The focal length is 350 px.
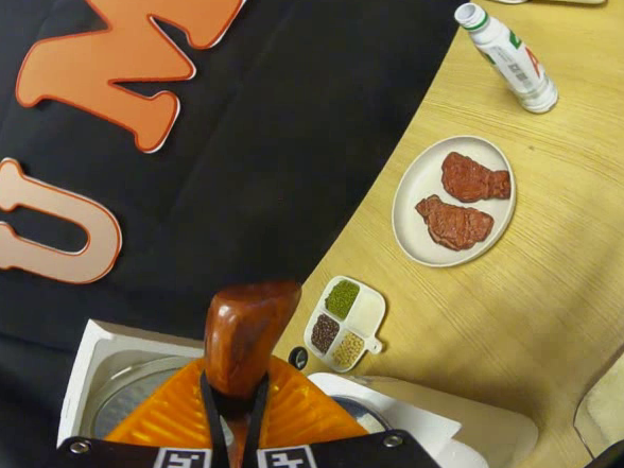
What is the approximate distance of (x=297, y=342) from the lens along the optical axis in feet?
2.225

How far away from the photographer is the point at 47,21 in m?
0.314

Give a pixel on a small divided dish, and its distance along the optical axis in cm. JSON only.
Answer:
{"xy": [346, 322], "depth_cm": 57.7}

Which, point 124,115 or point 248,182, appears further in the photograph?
point 248,182

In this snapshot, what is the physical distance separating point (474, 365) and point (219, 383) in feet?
1.236

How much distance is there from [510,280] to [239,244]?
1.745ft

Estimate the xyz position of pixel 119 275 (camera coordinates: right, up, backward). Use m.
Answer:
(-0.415, -0.113, -0.655)

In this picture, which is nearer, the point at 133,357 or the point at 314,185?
the point at 133,357

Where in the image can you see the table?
[588,166]

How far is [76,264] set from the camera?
0.606 meters

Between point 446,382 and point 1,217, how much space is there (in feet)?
2.780

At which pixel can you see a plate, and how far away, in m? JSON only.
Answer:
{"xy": [413, 187], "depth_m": 0.546}

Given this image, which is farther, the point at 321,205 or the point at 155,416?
the point at 321,205

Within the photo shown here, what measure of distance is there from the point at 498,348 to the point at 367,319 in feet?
0.769

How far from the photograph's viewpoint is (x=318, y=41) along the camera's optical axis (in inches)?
20.14

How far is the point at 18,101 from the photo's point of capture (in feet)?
1.209

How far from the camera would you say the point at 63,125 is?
0.433 metres

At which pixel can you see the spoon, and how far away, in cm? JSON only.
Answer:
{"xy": [243, 335], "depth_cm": 10.6}

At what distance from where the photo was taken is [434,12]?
53.9 cm

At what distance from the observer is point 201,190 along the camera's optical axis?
1.985 feet

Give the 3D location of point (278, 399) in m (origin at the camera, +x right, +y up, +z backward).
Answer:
(-0.009, -0.070, -0.113)
